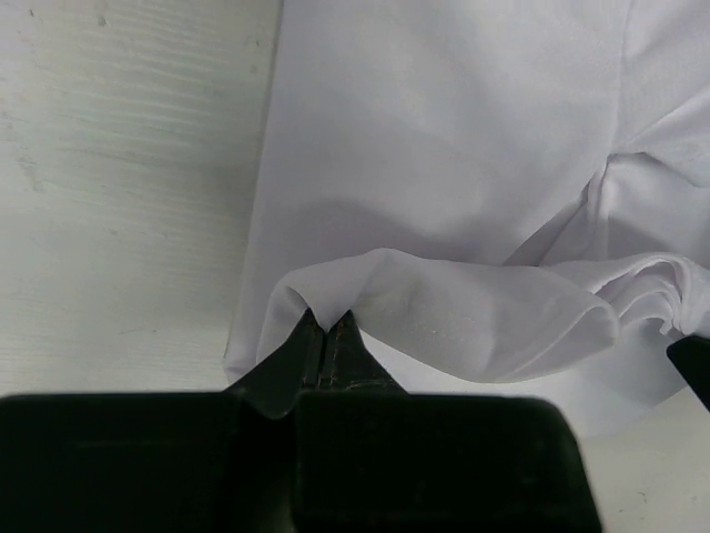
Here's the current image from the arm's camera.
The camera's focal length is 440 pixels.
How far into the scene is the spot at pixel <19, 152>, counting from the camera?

14.3 centimeters.

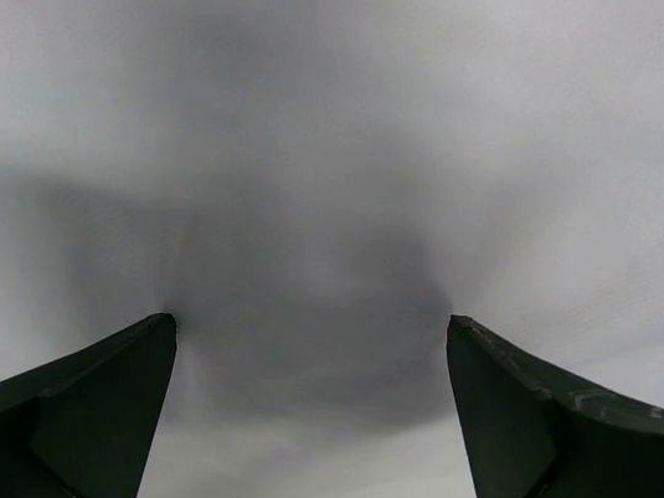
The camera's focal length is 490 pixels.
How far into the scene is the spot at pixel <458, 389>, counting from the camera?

13.5 centimeters.

